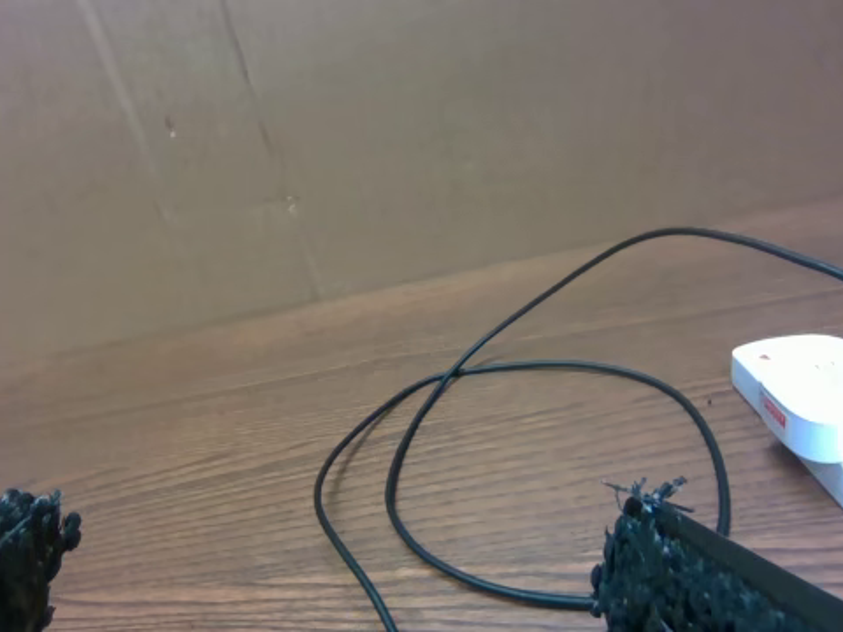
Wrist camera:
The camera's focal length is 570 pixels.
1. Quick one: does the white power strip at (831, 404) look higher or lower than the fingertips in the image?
Higher.
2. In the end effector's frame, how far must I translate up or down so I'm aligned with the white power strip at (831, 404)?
Down: 0.076 metres.
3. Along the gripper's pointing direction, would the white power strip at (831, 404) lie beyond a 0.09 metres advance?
Yes.
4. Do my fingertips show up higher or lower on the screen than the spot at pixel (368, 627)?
Higher.
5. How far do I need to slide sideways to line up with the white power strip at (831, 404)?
Right: 0.227 metres.
